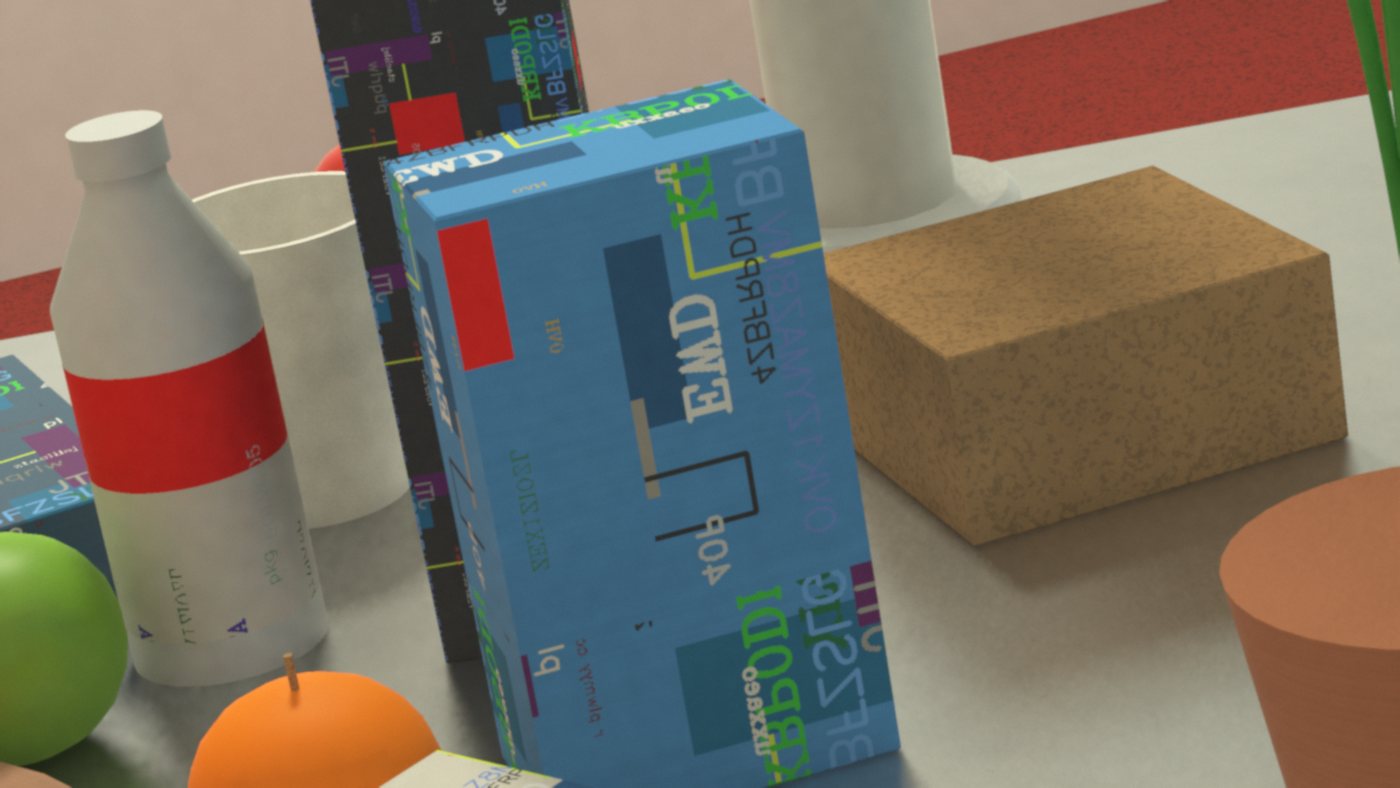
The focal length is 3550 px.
In reality, the bottle is 63 mm wide.
Judging from the image, the bottle is about 182 mm long.
